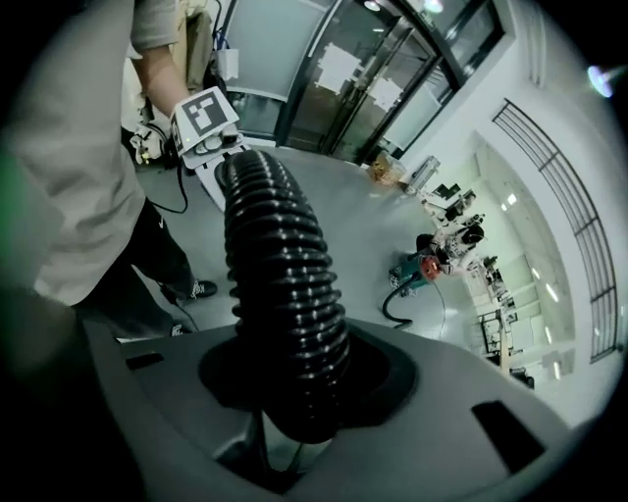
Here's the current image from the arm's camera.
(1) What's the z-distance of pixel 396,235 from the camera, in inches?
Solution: 79.9in.
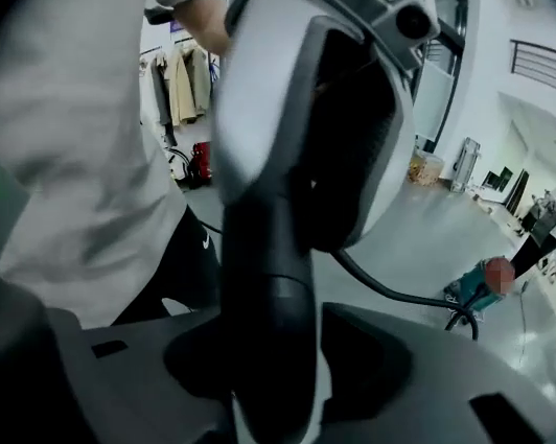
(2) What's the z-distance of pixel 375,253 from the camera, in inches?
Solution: 43.4in.
